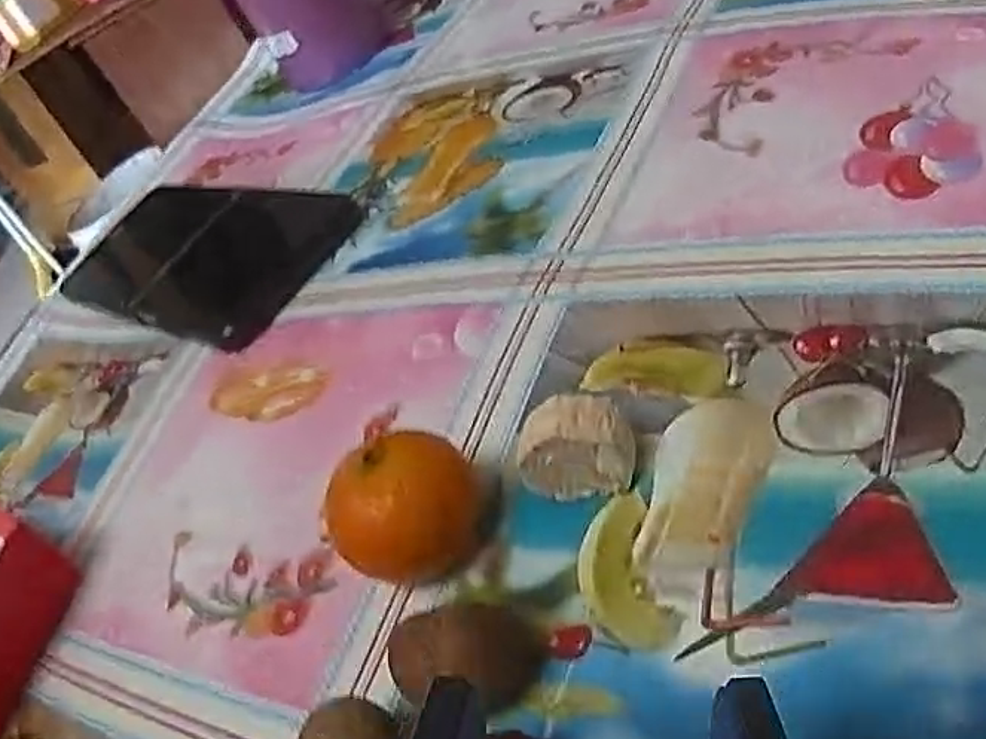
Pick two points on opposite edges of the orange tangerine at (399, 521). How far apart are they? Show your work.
True size ≈ 3.5 cm
Endpoints: (361, 574), (454, 447)
Size in the image = sqrt((454 - 361)^2 + (574 - 447)^2) = 157 px
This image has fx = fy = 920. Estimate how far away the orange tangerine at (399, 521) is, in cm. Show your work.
Depth = focal length * true size / size in the image = 920 * 3.5 / 157 = 20.5 cm
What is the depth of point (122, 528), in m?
0.270
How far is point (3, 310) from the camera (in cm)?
272.8
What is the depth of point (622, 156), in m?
0.289
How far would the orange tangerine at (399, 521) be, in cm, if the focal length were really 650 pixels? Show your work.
Depth = focal length * true size / size in the image = 650 * 3.5 / 157 = 14.5 cm
